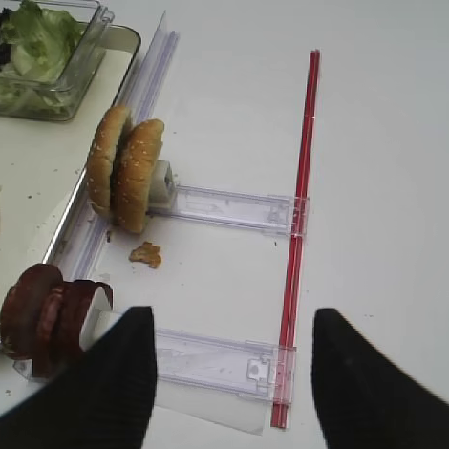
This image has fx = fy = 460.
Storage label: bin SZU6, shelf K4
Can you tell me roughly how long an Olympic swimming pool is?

50 metres

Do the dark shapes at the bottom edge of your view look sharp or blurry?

Blurry

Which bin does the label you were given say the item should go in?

The item should go in bin SZU6.

How far would my fingertips travel in a straight line to get to the tray near [71, 215]?

Straight-line range from the fingertips to the tray near [71, 215]: 30.1 centimeters.

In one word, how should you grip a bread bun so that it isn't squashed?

Gently

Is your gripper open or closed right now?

Open

